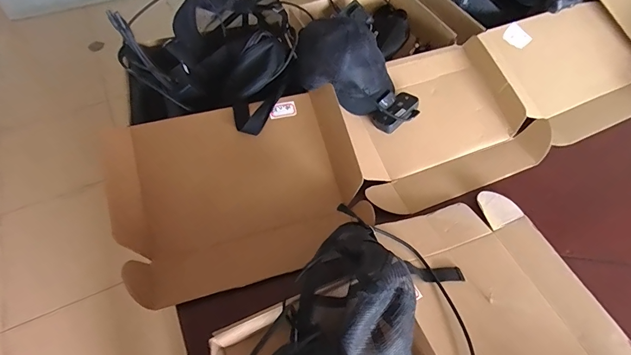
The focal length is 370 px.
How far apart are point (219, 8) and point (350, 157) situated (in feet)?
1.520

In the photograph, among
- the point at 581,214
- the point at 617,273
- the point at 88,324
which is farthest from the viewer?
the point at 88,324

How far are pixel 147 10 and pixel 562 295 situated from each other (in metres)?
0.961

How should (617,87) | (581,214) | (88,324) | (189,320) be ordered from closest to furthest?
1. (189,320)
2. (581,214)
3. (617,87)
4. (88,324)

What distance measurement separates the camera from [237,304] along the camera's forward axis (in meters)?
0.586

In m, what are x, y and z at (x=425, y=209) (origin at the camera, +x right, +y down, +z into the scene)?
(0.210, 0.062, 0.697)

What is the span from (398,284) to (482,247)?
0.912ft

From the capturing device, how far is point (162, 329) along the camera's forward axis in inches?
51.58

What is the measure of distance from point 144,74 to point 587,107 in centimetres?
99.5

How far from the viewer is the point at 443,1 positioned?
1.107m

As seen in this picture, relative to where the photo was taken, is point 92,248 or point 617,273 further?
point 92,248

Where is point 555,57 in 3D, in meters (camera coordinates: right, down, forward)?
(0.604, -0.301, 0.918)

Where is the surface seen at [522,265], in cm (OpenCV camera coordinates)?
(36.1, 15.4, 63.7)

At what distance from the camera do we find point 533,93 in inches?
34.10

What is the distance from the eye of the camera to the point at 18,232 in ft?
4.388

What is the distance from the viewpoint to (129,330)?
4.208 ft

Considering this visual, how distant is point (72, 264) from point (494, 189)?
4.518ft

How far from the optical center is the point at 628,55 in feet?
3.130

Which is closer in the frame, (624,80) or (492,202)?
(492,202)

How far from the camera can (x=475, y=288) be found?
0.591 m

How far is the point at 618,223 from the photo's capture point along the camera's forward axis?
68.7cm

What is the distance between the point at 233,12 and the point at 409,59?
1.373 ft

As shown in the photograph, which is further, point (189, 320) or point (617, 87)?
point (617, 87)
